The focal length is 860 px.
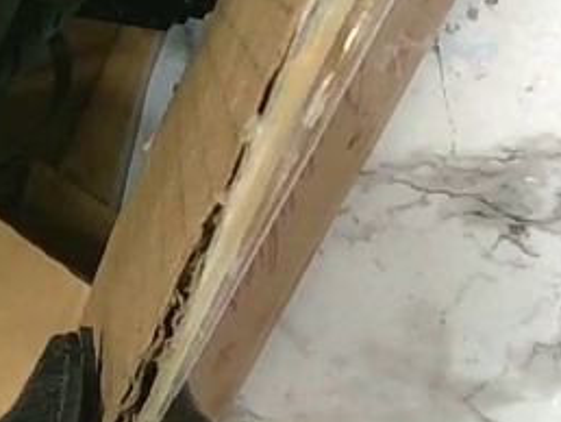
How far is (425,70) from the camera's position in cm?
32.6

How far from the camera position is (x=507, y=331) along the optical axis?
0.325 metres

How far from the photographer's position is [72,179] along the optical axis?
0.344 metres

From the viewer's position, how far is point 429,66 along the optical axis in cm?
32.6

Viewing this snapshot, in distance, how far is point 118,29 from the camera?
0.337 metres

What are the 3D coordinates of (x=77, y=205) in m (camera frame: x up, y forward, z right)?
(0.002, 0.337, -0.082)

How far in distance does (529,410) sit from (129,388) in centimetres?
24.8

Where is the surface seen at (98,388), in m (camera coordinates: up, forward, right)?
(-0.025, 0.115, -0.025)

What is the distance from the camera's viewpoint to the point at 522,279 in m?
0.322

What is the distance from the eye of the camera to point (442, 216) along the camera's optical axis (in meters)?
0.328

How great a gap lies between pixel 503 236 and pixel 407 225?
3.4 cm

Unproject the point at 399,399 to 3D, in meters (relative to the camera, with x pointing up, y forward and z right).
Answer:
(-0.073, 0.338, 0.045)

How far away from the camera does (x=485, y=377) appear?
1.077 feet

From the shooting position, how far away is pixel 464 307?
328mm
